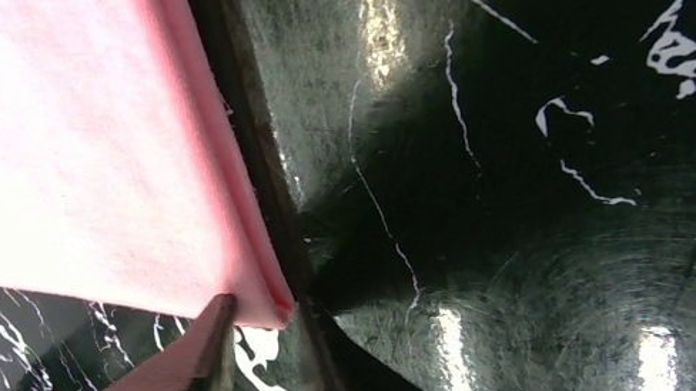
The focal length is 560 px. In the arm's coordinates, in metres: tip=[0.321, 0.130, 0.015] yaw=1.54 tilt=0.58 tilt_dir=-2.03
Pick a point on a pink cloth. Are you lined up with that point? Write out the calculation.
Pink cloth: pixel (16, 107)
Spot straight below the gripper: (264, 307)
Error right in the image ≈ -0.076 m
Error up in the image ≈ 0.043 m
Image right, in the arm's axes = (cos(yaw), sin(yaw)) = (cos(1.54), sin(1.54)) = (0.031, 1.000)
Image up, in the arm's axes = (-sin(yaw), cos(yaw)) = (-1.000, 0.031)
Move = error right * image right + error up * image up = -0.076 * (0.031, 1.000) + 0.043 * (-1.000, 0.031) = (-0.045, -0.075) m
Target = tip + move = (0.321, 0.130) + (-0.045, -0.075) = (0.276, 0.055) m
Distance to move = sqrt((-0.045)^2 + (-0.075)^2) = 0.087 m
Lined up (within 0.02 m)? 0.087 >= 0.02, so no
